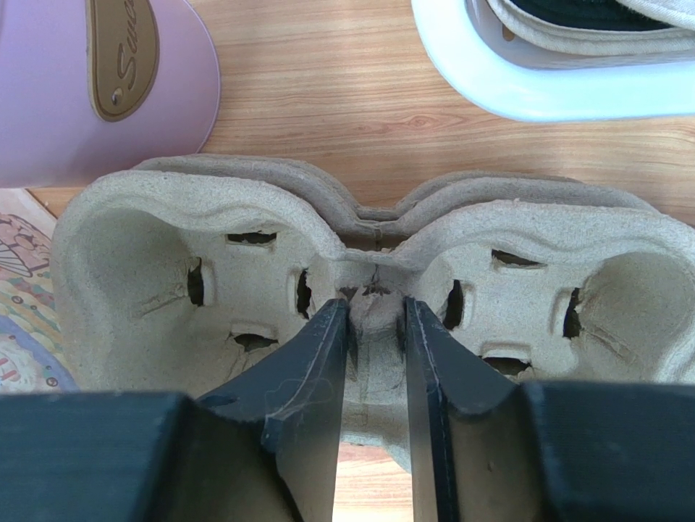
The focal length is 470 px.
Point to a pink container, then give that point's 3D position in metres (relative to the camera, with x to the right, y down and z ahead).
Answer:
[46, 88], at (-0.083, -0.048, 0.133)

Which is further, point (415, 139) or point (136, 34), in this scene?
point (415, 139)

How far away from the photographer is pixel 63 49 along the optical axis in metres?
0.132

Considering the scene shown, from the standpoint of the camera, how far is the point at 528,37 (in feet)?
0.642

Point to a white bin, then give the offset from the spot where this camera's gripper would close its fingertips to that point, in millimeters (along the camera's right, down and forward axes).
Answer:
(591, 100), offset (59, -61, -25)

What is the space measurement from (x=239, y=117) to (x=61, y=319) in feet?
0.416

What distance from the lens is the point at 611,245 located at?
12.4 centimetres

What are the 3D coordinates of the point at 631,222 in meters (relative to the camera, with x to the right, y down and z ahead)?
(0.077, -0.010, 0.122)

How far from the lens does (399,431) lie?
0.153m

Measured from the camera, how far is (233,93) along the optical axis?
0.779ft

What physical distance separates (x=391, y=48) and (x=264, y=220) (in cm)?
13.5

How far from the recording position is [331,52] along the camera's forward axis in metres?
0.230

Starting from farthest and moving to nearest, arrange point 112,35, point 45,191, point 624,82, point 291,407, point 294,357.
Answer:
1. point 45,191
2. point 112,35
3. point 624,82
4. point 294,357
5. point 291,407

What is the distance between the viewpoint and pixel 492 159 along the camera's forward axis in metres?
0.230

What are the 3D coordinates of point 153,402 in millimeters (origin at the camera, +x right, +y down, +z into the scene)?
(-14, 10, 35)

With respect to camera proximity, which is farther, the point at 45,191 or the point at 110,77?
the point at 45,191

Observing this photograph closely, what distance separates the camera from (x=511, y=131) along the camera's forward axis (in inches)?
8.93

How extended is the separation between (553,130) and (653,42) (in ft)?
0.179

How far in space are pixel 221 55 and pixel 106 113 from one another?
3.68 inches
